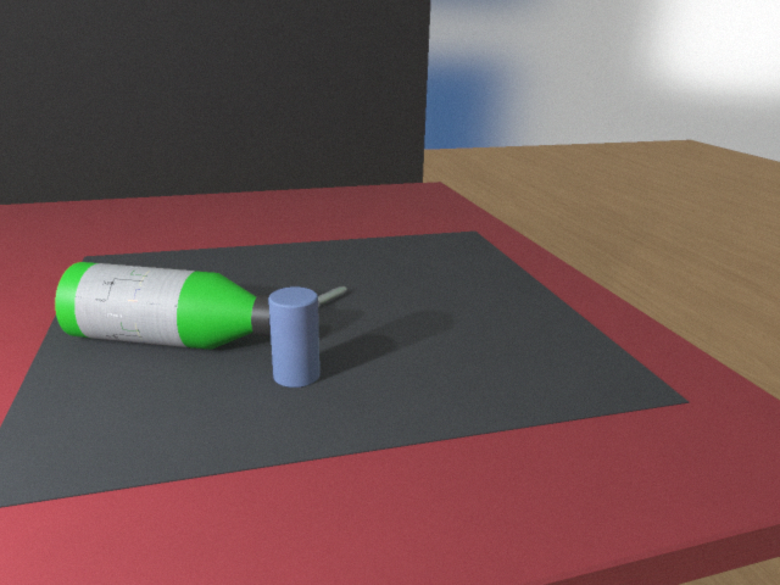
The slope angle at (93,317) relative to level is 89°.
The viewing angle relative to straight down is 66°.
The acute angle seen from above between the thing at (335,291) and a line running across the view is 54°.
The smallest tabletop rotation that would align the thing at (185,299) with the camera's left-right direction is 9°.
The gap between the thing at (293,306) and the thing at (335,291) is 8 centimetres.
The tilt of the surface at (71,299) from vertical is 26°.
